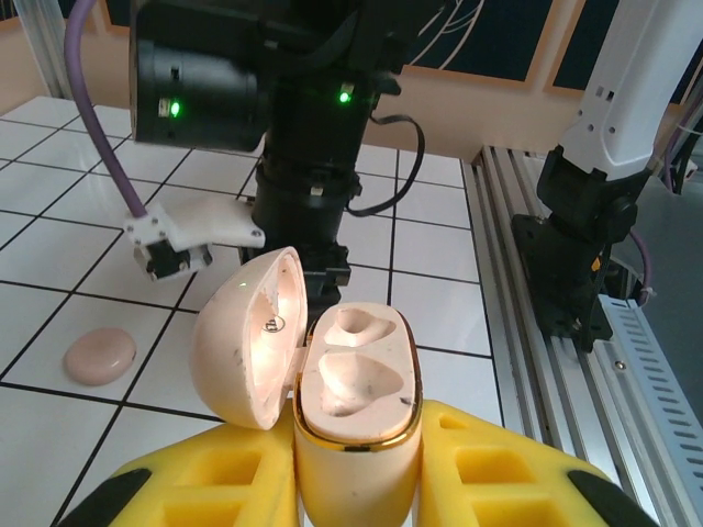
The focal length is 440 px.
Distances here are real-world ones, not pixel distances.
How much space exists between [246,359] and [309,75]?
0.609 feet

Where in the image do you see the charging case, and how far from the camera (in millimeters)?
(354,384), 82 millimeters

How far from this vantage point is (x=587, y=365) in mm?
406

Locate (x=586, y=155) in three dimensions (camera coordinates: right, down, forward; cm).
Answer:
(21.1, -9.9, 38.5)

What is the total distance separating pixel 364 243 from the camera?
507mm

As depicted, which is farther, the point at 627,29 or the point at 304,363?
the point at 627,29

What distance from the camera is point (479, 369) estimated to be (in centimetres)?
39.0

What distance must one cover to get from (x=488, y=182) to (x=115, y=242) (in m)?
0.515

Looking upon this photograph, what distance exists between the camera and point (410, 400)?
0.239 feet

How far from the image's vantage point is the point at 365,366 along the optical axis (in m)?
0.083

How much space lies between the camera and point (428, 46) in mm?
652

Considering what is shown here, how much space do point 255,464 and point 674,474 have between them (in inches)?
15.67

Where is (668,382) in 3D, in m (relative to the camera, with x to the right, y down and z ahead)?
(0.296, 0.108, 0.399)

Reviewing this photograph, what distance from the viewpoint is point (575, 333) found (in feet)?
1.403

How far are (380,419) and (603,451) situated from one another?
0.360 m

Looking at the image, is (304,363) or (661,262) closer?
(304,363)

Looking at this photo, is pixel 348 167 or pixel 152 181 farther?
pixel 152 181

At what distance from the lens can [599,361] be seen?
1.344ft
